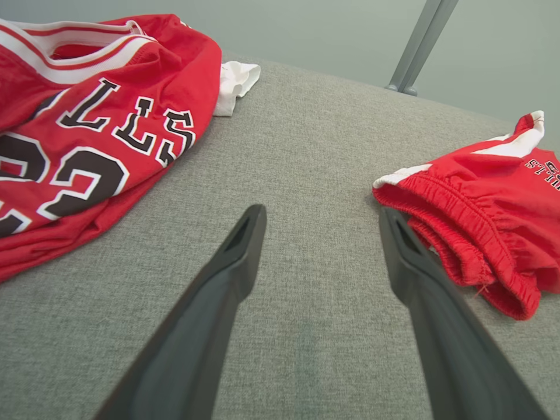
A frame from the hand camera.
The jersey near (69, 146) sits 0.17 m from the camera.
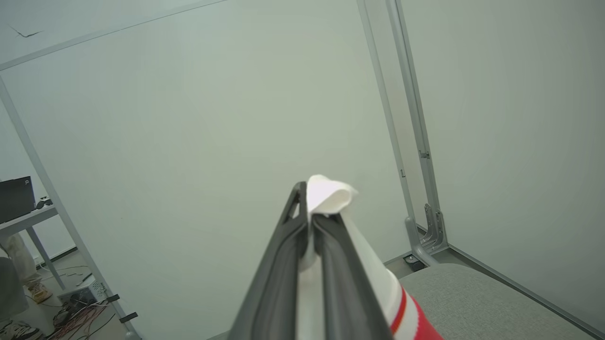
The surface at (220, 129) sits 0.79 m from the camera.
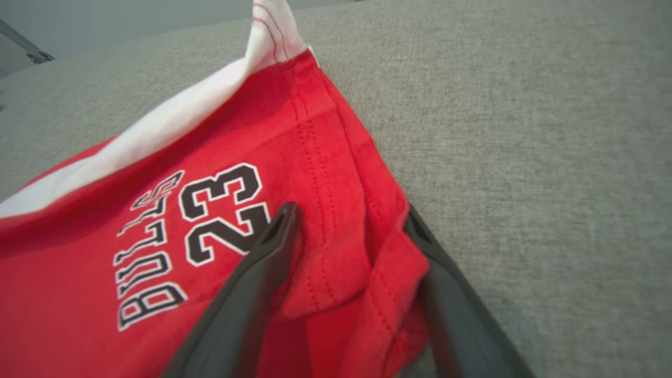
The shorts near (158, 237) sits 0.09 m from the camera.
